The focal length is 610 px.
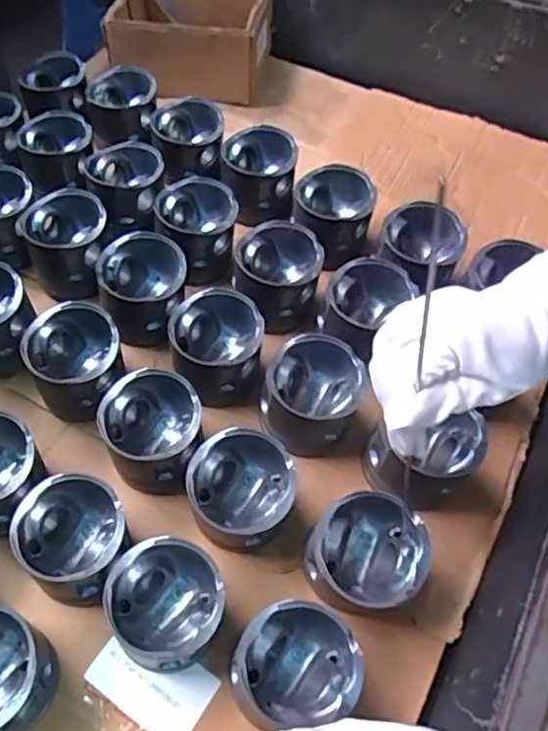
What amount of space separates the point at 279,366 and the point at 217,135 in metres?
0.326

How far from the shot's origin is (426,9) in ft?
2.619

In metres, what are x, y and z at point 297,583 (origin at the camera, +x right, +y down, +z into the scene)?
(0.018, 0.181, 0.499)

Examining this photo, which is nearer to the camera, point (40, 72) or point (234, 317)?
point (234, 317)

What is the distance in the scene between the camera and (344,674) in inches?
16.52

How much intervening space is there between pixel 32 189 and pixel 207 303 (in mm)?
227

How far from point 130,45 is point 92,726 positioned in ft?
2.464

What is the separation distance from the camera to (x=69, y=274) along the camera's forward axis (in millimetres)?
599

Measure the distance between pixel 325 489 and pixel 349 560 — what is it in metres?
0.074

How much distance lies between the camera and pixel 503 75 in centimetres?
81.6

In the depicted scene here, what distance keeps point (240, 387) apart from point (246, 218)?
247 millimetres

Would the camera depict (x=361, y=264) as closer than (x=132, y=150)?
Yes

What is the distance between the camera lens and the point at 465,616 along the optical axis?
51.0 cm

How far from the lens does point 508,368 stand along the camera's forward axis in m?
0.364

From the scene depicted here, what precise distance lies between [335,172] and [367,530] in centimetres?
39.0

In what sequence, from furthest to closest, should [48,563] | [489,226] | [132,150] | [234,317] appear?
[489,226], [132,150], [234,317], [48,563]

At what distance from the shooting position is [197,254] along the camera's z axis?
62.6cm

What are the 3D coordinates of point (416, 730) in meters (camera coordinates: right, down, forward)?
(0.071, 0.183, 0.305)

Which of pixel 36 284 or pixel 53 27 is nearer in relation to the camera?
pixel 36 284

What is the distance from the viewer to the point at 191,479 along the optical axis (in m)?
0.467

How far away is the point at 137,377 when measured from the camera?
1.678 feet

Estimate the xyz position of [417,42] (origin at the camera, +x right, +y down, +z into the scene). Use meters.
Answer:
(0.175, -0.404, 0.831)

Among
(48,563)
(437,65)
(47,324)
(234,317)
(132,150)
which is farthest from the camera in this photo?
(437,65)
